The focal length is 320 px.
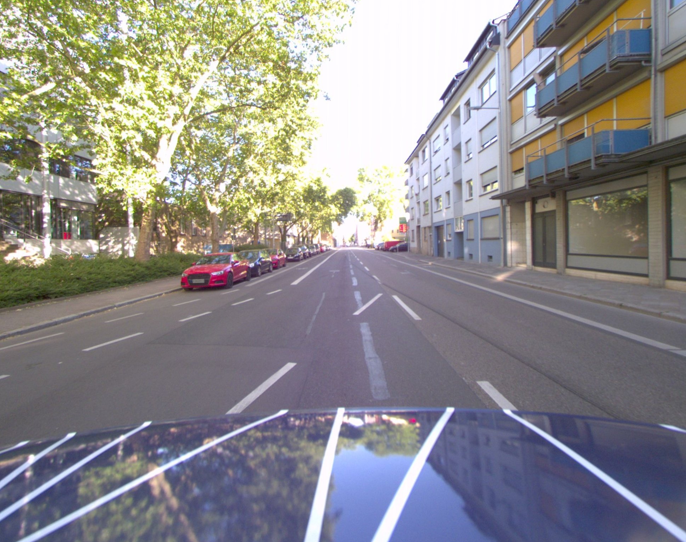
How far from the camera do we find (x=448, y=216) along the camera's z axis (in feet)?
89.0

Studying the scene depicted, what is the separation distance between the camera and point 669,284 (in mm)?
8886

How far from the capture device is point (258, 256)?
18773 mm

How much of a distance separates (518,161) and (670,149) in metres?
8.99

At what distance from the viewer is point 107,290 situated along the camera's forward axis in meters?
11.9

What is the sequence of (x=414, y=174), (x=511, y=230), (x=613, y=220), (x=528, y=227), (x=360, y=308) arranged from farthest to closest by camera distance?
(x=414, y=174) → (x=511, y=230) → (x=528, y=227) → (x=613, y=220) → (x=360, y=308)

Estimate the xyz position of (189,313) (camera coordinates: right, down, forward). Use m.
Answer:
(-4.08, 1.10, 8.71)

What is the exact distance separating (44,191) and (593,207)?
108ft

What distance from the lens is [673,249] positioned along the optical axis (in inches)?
343

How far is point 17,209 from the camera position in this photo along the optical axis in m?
26.4

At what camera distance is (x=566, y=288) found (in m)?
10.6

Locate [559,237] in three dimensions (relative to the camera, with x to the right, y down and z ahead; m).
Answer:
(8.79, -1.38, 13.00)

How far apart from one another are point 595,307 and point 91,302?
14.5 meters

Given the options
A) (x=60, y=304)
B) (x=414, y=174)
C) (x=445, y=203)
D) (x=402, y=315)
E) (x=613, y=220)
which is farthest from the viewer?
(x=414, y=174)

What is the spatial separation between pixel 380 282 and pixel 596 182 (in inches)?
330

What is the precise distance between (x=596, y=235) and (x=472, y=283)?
5126 millimetres

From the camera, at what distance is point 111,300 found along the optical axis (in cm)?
1071

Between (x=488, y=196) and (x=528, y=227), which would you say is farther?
(x=488, y=196)

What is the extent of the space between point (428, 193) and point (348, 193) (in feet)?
52.9

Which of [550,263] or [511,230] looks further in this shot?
[511,230]

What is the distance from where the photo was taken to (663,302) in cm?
792

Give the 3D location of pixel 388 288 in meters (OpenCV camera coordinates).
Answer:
(1.67, 0.60, 11.85)

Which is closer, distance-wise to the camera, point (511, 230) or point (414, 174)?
point (511, 230)
